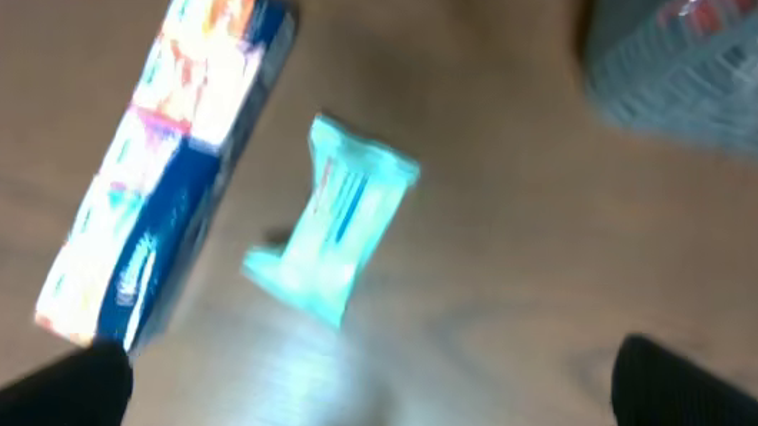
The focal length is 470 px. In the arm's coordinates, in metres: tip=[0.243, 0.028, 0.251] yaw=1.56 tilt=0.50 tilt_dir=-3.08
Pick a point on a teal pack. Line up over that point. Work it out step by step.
Teal pack: at (338, 223)
Spot straight below the gripper: (357, 261)
Offset right in the picture ≈ -0.014 m
Offset up in the picture ≈ 0.027 m
Picture right, in the arm's axes = (cos(yaw), sin(yaw)) = (cos(1.56), sin(1.56)) = (0.011, 1.000)
Picture up, in the arm's axes = (-sin(yaw), cos(yaw)) = (-1.000, 0.011)
Move = offset right × picture right + offset up × picture up = -0.014 × (0.011, 1.000) + 0.027 × (-1.000, 0.011) = (-0.027, -0.014) m
Target = tip + move = (0.243, 0.028) + (-0.027, -0.014) = (0.216, 0.014) m
Length of the move = √((-0.027)² + (-0.014)²) = 0.030 m
Lined up before moving (within 0.02 m)? 0.030 ≥ 0.02, so no
